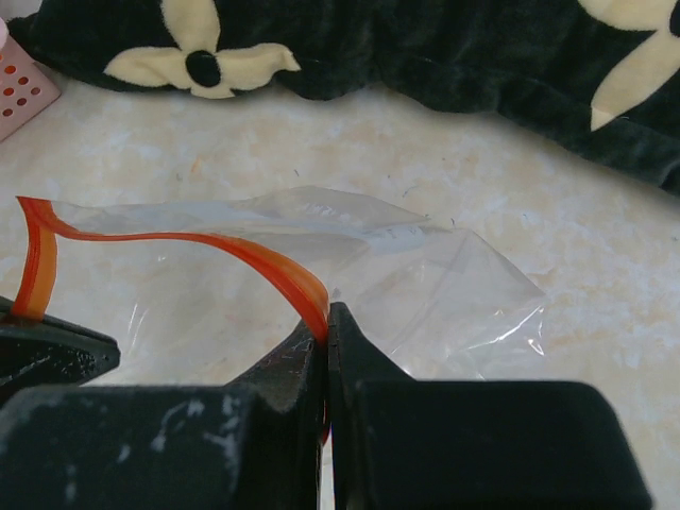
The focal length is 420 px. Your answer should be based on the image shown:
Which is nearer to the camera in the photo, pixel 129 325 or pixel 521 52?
pixel 521 52

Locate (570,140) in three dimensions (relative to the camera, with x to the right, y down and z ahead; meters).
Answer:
(0.186, -0.095, 0.333)

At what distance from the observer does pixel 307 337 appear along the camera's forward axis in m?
0.110

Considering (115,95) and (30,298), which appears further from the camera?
(115,95)

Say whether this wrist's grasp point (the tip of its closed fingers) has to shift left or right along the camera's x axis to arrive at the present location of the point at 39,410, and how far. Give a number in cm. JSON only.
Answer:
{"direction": "left", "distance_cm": 2.0}

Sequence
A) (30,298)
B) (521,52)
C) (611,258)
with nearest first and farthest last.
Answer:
(30,298) → (521,52) → (611,258)

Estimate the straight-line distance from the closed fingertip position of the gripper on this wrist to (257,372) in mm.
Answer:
62

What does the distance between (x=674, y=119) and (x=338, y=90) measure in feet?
0.837

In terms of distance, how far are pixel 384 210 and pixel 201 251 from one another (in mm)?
164

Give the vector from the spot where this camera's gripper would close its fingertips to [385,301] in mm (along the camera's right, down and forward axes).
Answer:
(42, 16, 203)

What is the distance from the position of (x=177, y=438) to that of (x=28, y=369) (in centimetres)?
18.3

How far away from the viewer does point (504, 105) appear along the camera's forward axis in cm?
34.2

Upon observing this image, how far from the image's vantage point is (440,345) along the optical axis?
0.350 metres

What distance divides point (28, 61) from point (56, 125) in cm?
5.9

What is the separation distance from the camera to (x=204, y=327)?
1.141ft

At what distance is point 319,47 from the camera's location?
0.315 meters

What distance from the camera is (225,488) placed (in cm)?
3.0

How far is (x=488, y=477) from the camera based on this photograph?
0.099 feet

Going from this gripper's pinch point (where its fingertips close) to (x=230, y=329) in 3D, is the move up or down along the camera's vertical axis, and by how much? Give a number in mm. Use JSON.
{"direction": "down", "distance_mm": 40}

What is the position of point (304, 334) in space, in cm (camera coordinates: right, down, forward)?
(-1.0, 2.1, 11.3)

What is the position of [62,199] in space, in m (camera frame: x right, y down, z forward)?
(-0.246, -0.053, 0.365)

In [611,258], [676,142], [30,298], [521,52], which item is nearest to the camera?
[30,298]

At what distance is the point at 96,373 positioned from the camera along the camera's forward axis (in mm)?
199

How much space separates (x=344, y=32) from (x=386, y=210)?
14.6cm

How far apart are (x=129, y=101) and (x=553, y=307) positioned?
428 mm

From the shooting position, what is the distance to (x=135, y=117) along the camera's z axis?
0.382 metres
